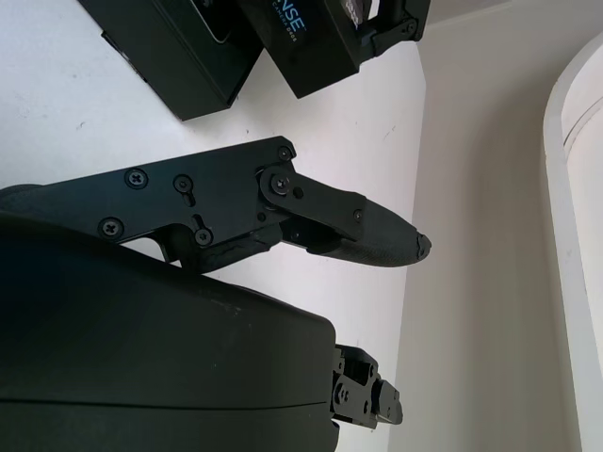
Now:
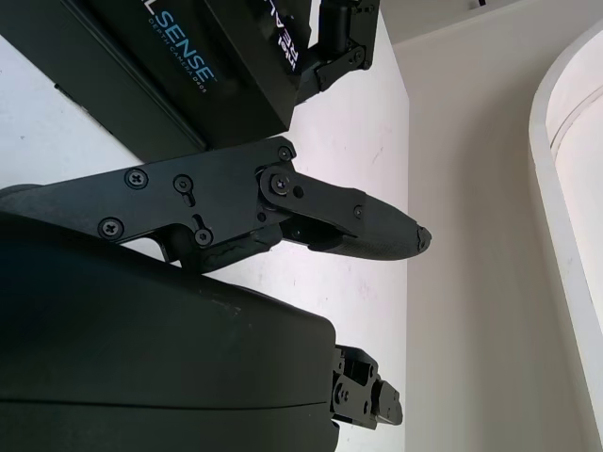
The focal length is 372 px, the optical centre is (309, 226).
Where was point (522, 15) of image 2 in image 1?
[550, 3]
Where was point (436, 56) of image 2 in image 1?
[457, 42]
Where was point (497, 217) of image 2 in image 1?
[503, 208]
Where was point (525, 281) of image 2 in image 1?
[524, 273]
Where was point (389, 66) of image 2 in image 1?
[410, 51]
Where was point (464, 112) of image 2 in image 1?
[479, 101]
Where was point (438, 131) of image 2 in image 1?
[452, 119]
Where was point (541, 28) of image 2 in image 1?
[568, 18]
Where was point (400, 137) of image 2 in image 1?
[413, 123]
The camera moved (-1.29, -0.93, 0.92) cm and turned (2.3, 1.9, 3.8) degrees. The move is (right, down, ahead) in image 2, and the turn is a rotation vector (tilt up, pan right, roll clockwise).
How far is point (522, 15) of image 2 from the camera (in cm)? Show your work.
In image 1: (550, 3)
Lens distortion: small
With the camera's turn undone = (550, 3) rotated by (-2.3, -1.9, -3.8) degrees = (514, 13)
Shift in x = 514 - 522 = -8 px, too small to triangulate
Estimated depth ≈ 78.0 cm
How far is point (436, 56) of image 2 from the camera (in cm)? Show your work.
In image 1: (457, 42)
Lens distortion: small
With the camera's turn undone = (457, 42) rotated by (-2.3, -1.9, -3.8) degrees = (429, 54)
Shift in x = 429 - 436 = -7 px, too small to triangulate
Estimated depth ≈ 83.3 cm
